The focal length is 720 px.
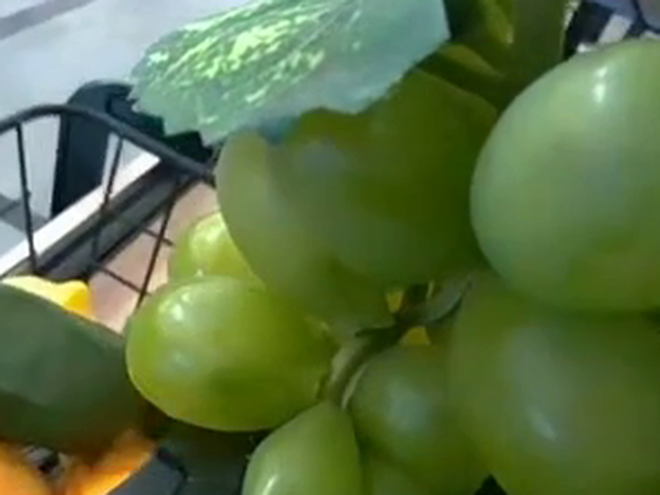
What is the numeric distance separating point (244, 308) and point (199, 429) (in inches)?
0.62

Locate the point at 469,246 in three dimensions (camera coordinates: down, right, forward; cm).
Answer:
(0.0, 1.4, 7.7)

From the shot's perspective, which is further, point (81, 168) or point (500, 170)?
point (81, 168)

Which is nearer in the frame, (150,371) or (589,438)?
(589,438)

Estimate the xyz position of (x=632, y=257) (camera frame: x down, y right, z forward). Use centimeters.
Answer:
(0.1, 2.5, 6.2)

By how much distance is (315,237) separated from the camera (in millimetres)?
79

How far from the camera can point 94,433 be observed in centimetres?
20.8

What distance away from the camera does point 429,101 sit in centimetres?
7.3

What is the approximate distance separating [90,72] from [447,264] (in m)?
2.263

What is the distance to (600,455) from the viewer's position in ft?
0.207

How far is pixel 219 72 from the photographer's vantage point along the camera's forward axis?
82 millimetres

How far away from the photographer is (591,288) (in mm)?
64

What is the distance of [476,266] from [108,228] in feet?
1.107

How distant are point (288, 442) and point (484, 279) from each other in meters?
0.026

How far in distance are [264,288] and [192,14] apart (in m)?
2.747

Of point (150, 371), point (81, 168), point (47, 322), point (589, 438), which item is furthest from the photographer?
point (81, 168)

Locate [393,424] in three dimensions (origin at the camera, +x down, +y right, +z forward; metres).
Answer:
(0.019, 0.007, 0.079)

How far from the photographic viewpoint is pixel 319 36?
0.076 metres

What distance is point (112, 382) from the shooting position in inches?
8.36

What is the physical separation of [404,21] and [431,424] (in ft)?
0.135

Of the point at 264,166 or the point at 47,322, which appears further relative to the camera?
the point at 47,322

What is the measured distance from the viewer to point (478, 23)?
0.074 meters

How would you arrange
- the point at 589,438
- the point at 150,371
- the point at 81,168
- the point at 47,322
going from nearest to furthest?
the point at 589,438 < the point at 150,371 < the point at 47,322 < the point at 81,168
